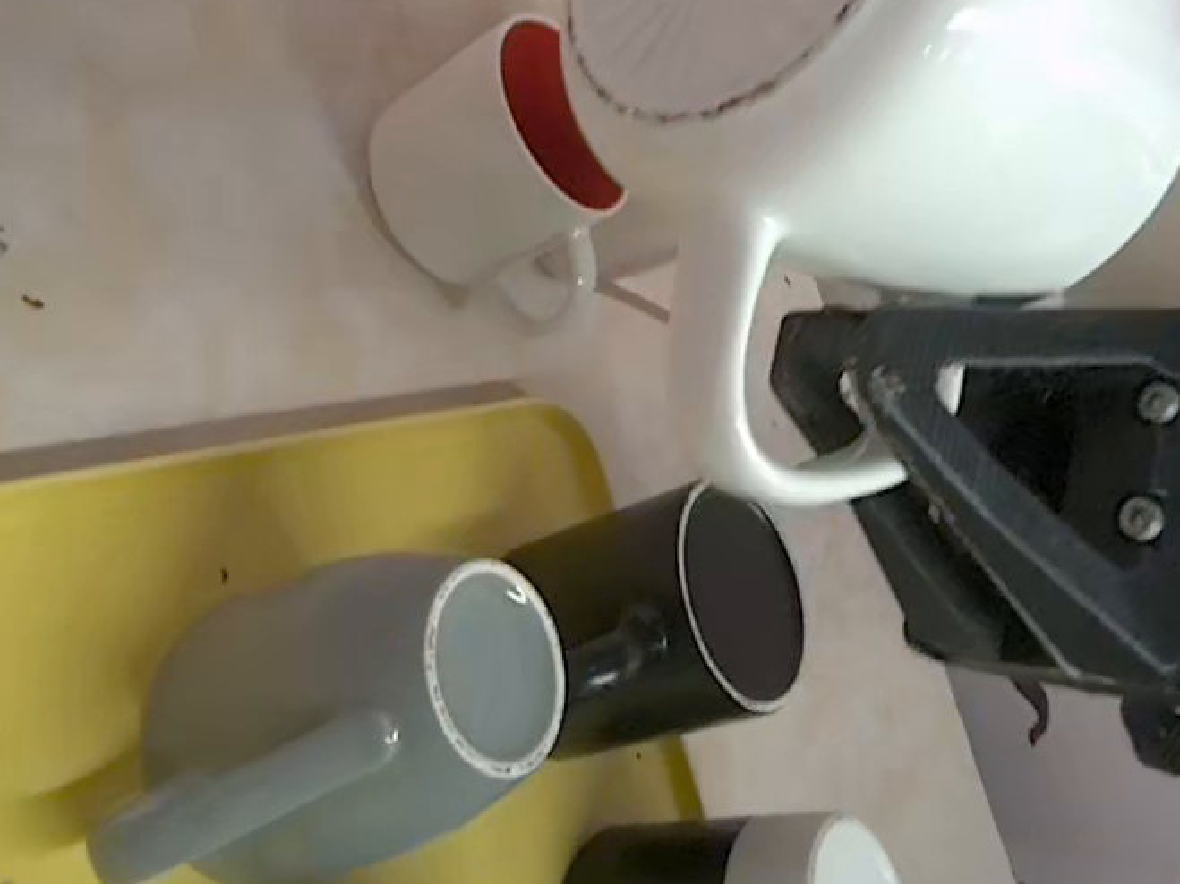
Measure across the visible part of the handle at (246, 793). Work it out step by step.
Real size ~ 8.0 cm
Edge pixels: (90, 858), (396, 732)
Apparent size = sqrt((396 - 90)**2 + (858 - 732)**2) = 331 px
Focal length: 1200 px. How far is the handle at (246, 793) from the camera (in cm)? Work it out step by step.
Depth = focal length * real size / apparent size = 1200 * 8.0 / 331 = 29.0 cm
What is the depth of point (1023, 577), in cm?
20.8
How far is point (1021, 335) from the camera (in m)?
0.213
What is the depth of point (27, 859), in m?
0.305
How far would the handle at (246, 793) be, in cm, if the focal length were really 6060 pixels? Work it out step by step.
Depth = focal length * real size / apparent size = 6060 * 8.0 / 331 = 146.5 cm
